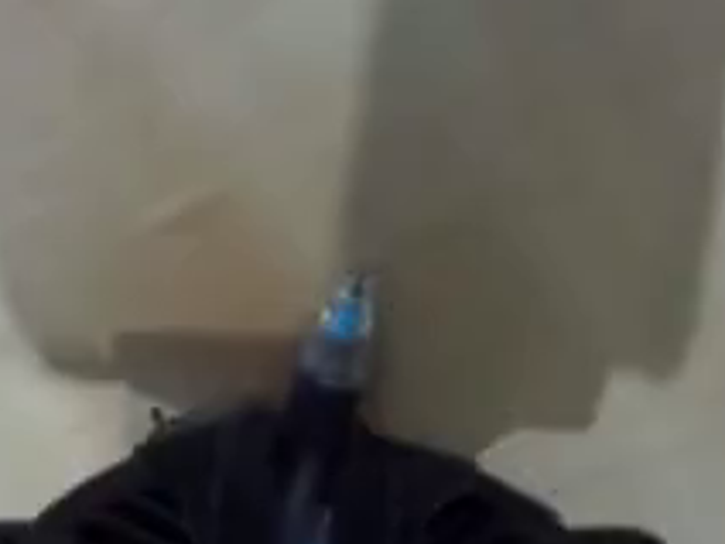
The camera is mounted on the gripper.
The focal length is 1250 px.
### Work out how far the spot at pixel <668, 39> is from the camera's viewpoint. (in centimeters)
17.0 centimeters.

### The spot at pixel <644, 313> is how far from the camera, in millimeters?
190 millimeters.

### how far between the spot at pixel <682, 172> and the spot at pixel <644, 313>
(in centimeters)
2.3 centimeters.

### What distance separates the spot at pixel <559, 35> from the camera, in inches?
6.7 inches.

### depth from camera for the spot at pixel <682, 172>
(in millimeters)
179 millimeters.

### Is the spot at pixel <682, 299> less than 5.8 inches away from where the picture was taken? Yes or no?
No.

